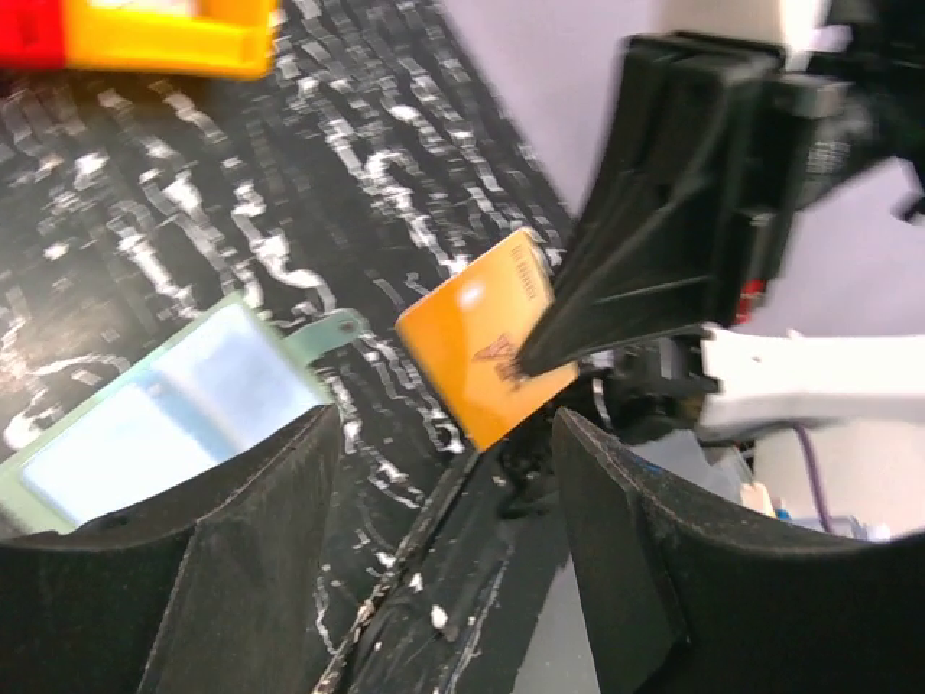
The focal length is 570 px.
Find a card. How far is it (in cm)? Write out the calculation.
Pixel: (483, 347)
Edge pixels: (434, 387), (545, 309)
Apparent size = √((545 - 434)² + (387 - 309)²) = 136 px
Actual size ≈ 5.1 cm
Distance = focal length × actual size / apparent size = 570 × 5.1 / 136 = 21.4 cm
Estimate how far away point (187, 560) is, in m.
0.064
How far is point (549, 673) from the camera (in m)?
0.433
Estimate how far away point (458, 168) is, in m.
0.548
